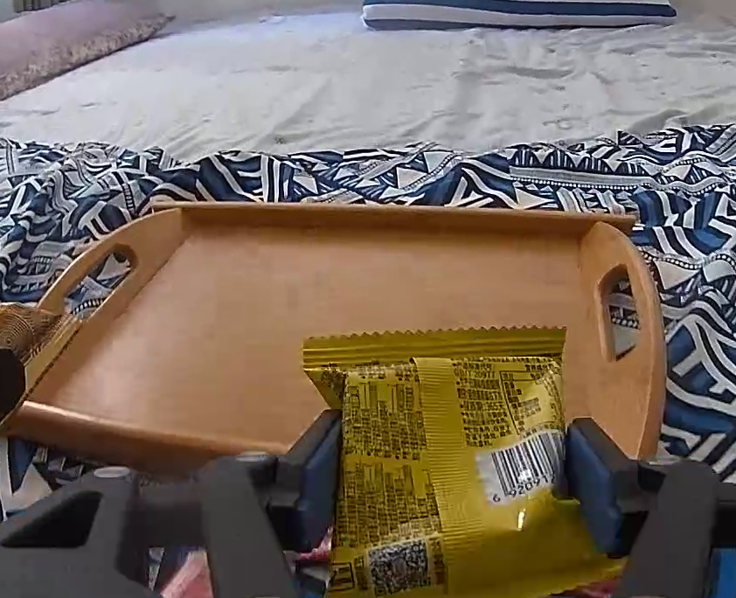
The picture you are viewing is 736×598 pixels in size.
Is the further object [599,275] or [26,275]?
[26,275]

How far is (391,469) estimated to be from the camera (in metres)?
0.134

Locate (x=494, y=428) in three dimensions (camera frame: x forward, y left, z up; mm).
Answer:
(141, -27, -29)

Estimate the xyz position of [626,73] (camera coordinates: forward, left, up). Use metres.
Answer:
(0.856, -0.369, 0.328)

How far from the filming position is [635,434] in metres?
0.261

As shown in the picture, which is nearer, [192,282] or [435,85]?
[192,282]

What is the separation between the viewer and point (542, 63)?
92.9cm

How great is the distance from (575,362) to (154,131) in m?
0.650

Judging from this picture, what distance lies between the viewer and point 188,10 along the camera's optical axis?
169.5cm

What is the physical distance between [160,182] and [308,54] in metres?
0.616

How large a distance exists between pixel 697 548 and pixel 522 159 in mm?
540

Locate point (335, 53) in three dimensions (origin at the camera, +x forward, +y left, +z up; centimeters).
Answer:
(108.2, 6.5, 42.3)

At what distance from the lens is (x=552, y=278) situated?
40.8 centimetres

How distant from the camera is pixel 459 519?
4.85 inches

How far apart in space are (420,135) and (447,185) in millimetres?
144

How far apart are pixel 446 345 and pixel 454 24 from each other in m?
1.207

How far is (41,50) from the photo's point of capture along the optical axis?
4.386ft

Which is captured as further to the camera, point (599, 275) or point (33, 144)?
point (33, 144)

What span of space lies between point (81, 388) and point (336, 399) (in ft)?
0.865

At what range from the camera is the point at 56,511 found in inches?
3.05

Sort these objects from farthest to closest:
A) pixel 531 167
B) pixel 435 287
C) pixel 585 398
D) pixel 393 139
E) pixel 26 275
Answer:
pixel 393 139 → pixel 531 167 → pixel 26 275 → pixel 435 287 → pixel 585 398

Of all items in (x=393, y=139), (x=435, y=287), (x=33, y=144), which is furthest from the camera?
(x=33, y=144)

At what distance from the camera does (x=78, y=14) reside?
4.842 ft
